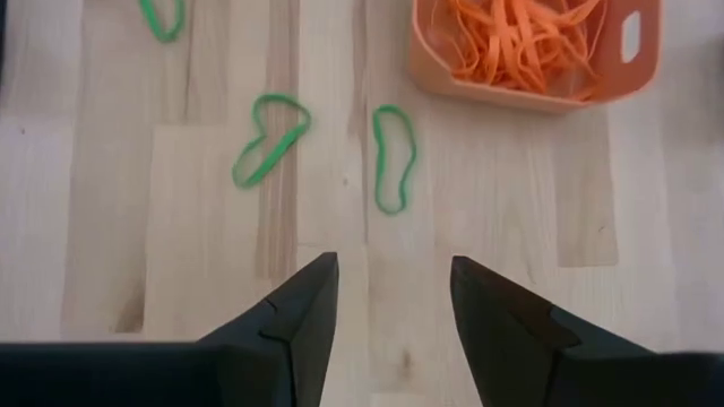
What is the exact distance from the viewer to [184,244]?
230 millimetres

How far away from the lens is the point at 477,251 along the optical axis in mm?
255

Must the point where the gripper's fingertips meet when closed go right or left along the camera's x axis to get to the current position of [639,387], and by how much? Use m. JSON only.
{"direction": "right", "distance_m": 0.023}

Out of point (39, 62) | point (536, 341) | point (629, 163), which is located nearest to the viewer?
point (536, 341)

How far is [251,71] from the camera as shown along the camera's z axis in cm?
24.7

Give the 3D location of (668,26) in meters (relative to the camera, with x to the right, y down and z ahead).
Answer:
(0.246, -0.145, 0.293)

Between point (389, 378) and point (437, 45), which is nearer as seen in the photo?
point (389, 378)

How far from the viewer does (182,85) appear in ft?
0.787

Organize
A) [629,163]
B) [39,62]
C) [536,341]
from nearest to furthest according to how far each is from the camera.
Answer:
[536,341], [39,62], [629,163]

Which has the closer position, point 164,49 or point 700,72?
point 164,49

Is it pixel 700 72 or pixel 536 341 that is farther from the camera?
pixel 700 72

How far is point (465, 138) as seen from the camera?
0.262 meters

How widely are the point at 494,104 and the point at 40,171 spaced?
301 mm

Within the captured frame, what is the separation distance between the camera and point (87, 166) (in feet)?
0.746

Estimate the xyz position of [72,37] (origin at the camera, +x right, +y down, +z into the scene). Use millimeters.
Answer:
(-187, -108, 234)

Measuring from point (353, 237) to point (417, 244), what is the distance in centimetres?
4.4

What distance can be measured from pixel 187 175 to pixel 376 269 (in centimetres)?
13.7

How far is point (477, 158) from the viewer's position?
0.262 metres

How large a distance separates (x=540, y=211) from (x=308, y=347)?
24.1 centimetres

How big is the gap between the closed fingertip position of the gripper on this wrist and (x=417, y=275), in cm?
14.3

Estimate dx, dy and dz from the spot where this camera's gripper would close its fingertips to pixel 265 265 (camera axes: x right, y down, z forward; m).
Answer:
(-0.074, 0.019, 0.126)

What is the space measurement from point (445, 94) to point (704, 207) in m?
0.223

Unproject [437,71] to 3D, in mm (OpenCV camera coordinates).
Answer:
(44, -80, 217)

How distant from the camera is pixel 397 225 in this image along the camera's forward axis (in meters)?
0.249

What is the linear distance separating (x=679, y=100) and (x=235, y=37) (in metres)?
0.341

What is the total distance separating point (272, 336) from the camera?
5.9 cm

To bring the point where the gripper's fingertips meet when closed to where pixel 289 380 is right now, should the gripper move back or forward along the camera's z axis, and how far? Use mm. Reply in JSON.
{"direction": "back", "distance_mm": 54}
